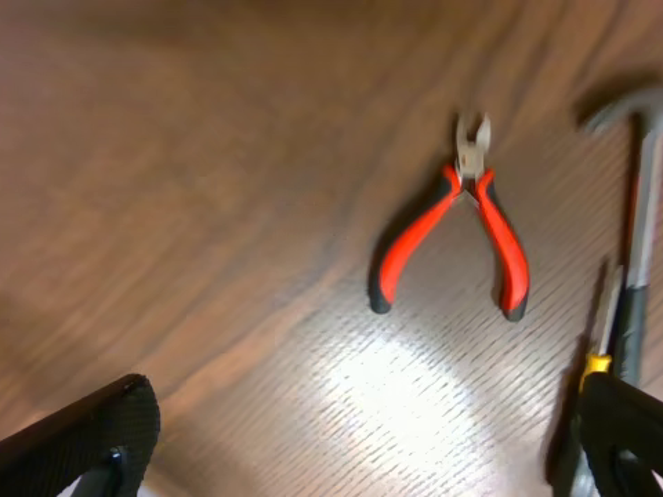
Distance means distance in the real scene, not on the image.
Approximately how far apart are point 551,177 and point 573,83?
45 millimetres

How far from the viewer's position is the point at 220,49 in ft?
0.68

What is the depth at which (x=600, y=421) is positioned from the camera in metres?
0.08

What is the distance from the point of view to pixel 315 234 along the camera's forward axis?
22.8 cm

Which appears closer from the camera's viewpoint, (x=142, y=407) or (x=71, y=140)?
(x=142, y=407)

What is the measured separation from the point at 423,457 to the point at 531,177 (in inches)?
6.74

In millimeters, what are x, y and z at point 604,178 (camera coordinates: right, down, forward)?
(139, -35, 218)

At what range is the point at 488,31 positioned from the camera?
202 millimetres

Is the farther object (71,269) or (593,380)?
(71,269)

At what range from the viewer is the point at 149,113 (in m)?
0.21

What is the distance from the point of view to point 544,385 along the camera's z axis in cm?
24.8

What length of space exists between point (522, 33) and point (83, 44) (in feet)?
0.66

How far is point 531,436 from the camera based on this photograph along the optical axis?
0.841 ft

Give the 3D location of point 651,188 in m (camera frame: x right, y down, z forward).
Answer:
(0.163, -0.031, 0.216)

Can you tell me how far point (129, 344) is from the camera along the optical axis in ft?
0.80

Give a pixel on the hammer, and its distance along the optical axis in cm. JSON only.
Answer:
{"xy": [641, 236], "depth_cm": 22.2}

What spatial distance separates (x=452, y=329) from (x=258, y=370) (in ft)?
0.35

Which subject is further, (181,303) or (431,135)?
(181,303)

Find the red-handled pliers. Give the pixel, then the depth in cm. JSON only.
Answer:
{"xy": [419, 239], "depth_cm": 21.5}
